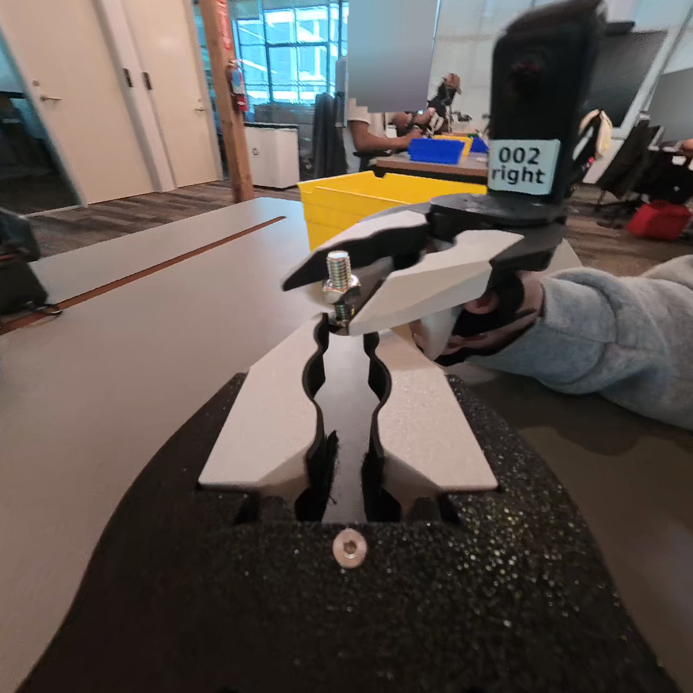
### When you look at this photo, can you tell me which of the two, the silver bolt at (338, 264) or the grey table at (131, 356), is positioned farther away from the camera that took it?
the grey table

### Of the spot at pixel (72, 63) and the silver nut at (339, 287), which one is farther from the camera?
the spot at pixel (72, 63)

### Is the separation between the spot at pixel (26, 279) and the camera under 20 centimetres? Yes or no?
no

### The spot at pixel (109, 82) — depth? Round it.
approx. 310 centimetres

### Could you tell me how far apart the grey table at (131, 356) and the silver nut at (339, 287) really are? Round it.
approx. 24 centimetres

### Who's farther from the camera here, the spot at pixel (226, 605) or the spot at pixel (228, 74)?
the spot at pixel (228, 74)

